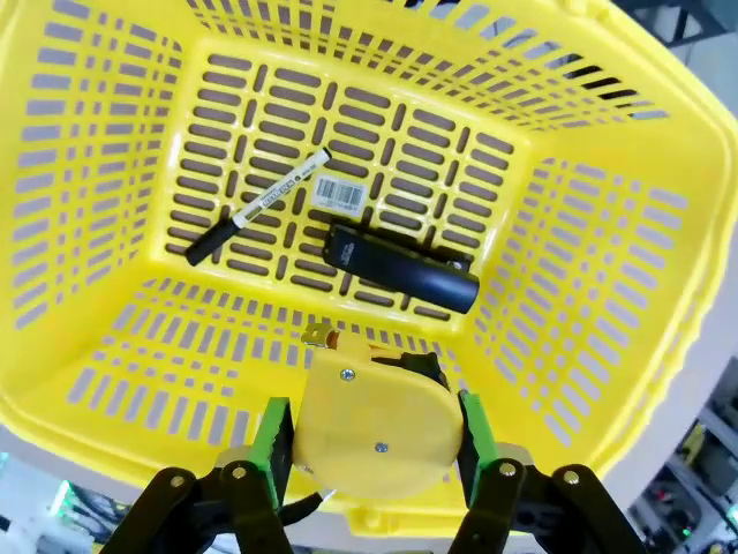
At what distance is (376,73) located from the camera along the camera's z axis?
10.71 inches

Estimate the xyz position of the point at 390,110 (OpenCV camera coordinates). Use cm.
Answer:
(1.5, -13.3, 29.3)

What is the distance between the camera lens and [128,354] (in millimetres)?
224

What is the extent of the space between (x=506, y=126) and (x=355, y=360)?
256 mm

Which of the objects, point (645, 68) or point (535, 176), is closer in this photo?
point (645, 68)

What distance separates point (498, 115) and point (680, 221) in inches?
6.20

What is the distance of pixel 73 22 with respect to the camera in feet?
0.420

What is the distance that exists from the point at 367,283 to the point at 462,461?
23.4cm

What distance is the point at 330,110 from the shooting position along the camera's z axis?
28.8 cm

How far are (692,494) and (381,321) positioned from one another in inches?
72.91

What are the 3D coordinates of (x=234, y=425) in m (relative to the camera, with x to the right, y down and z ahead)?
(-0.073, 0.073, 0.210)

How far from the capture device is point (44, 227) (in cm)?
16.8

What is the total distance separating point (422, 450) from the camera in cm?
12.2

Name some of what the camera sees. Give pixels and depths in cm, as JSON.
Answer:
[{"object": "basket", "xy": [92, 151], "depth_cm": 18.9}]

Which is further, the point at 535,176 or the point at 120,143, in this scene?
the point at 535,176

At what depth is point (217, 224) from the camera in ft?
0.987

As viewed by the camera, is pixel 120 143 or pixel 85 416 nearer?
pixel 85 416

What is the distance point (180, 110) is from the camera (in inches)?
10.61
